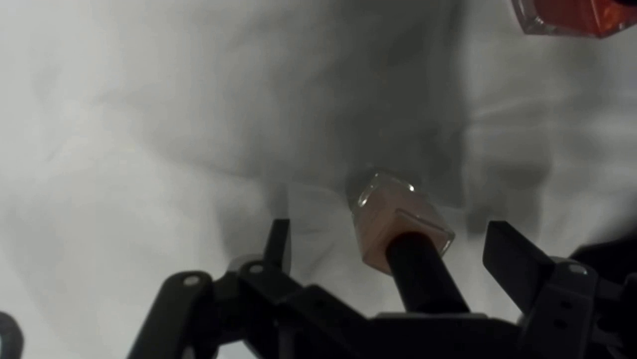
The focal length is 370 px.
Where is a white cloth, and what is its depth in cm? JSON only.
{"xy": [124, 174], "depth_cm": 16.5}
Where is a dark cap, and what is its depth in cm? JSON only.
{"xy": [421, 271], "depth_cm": 12.1}
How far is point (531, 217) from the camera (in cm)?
17.7
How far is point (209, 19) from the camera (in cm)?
14.1
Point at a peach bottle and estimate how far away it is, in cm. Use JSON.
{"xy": [390, 212], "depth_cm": 14.0}
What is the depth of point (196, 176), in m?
0.17
